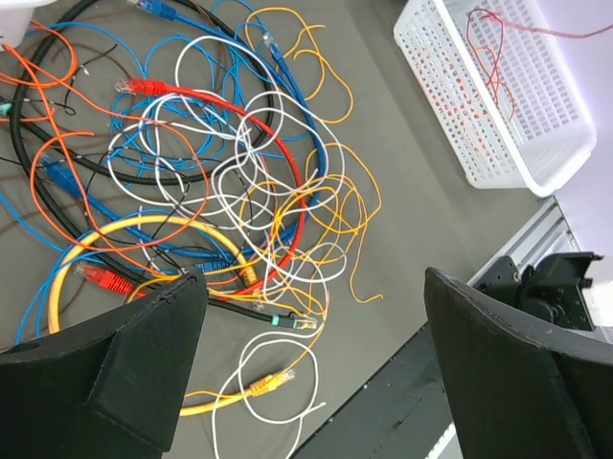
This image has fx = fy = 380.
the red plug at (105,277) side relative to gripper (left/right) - left
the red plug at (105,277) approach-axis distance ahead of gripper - 79 mm
